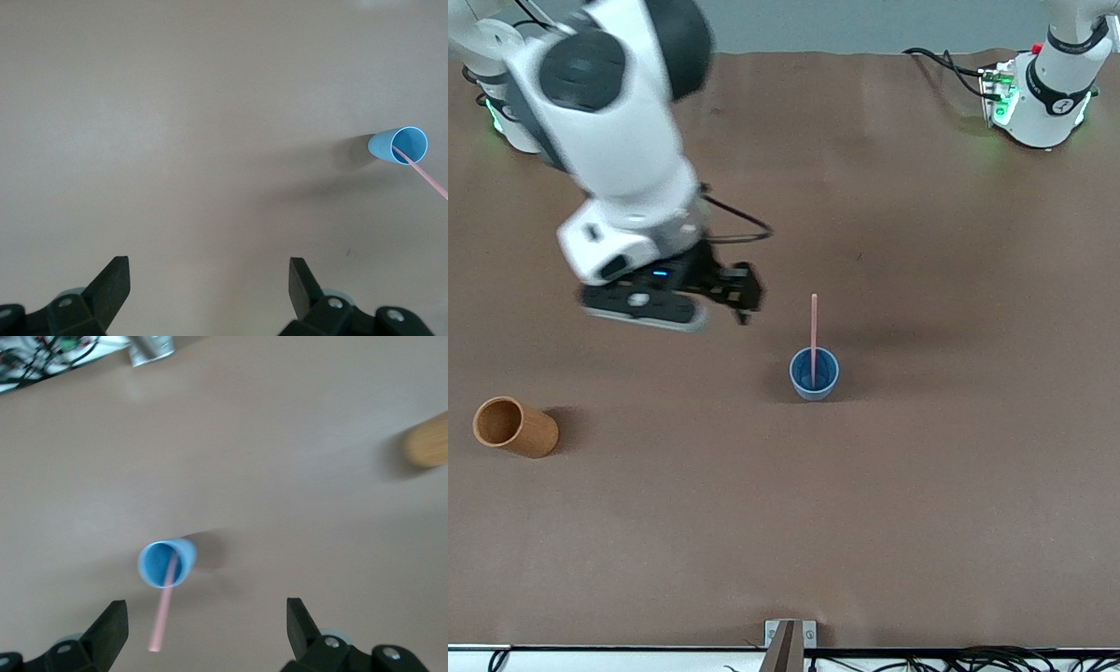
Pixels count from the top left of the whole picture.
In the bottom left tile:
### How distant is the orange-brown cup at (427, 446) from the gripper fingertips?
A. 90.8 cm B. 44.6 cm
B.

